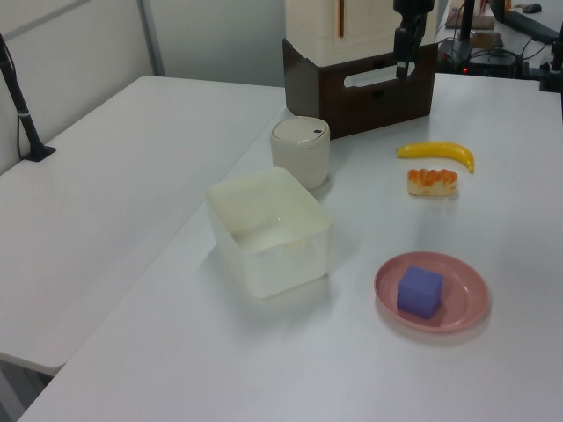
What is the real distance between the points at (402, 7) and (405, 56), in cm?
8.7
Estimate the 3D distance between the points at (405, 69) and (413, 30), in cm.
7.6
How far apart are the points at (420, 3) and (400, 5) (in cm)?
3.5
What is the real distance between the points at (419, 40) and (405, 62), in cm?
8.4
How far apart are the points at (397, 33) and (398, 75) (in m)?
0.093
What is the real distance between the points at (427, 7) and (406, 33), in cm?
6.3
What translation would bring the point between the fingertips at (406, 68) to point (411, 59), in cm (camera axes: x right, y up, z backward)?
1.4, 2.4, -2.2
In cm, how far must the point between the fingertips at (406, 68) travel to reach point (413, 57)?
3.6
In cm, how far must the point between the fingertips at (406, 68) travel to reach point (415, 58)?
3.7
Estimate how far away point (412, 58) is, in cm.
110.7
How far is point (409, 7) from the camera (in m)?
0.975
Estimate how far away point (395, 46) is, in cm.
99.9
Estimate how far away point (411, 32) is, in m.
1.004
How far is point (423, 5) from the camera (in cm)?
97.2
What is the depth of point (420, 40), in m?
1.077
